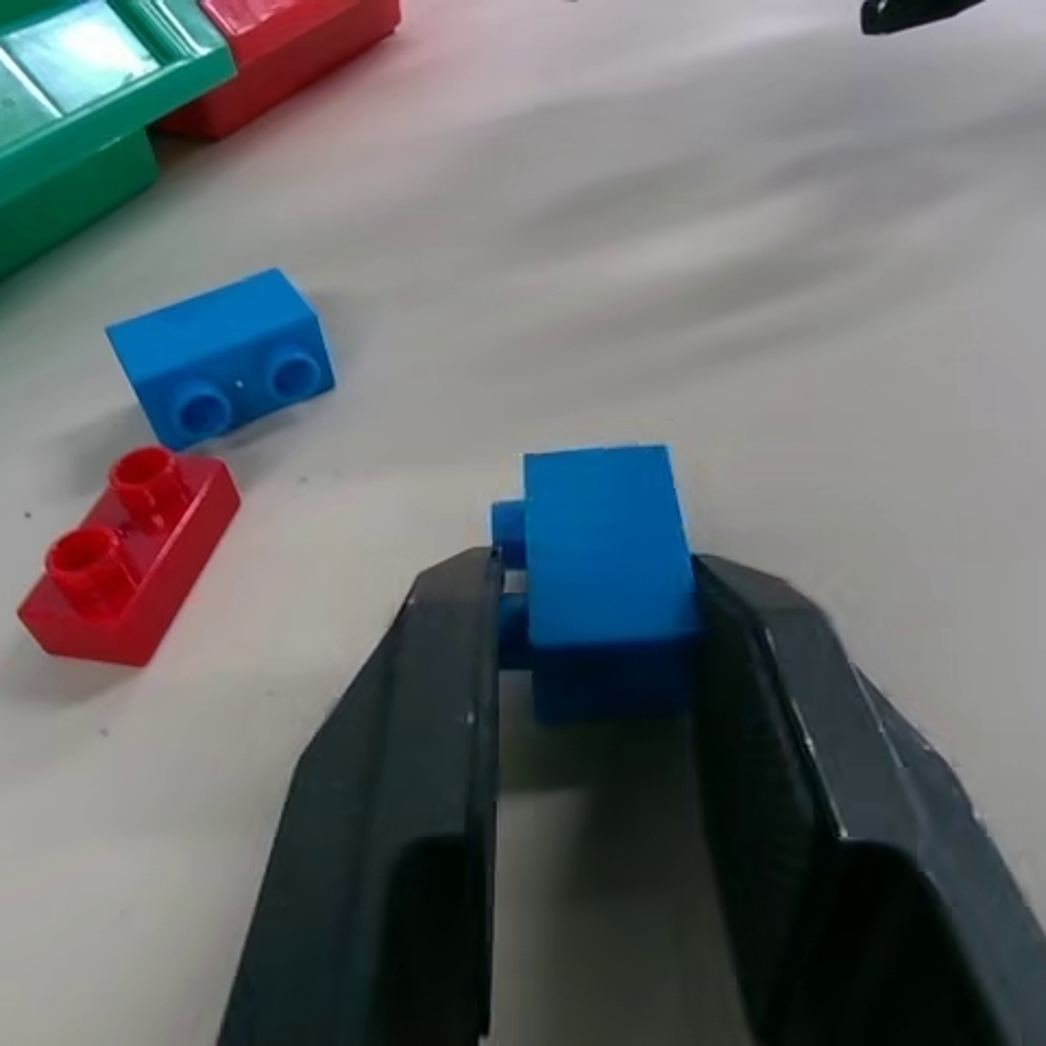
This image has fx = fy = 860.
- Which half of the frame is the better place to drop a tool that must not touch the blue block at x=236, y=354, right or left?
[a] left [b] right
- b
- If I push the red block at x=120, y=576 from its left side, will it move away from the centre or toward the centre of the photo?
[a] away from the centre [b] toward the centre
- b
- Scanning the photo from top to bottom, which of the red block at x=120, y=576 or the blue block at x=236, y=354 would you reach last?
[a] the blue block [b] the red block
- b
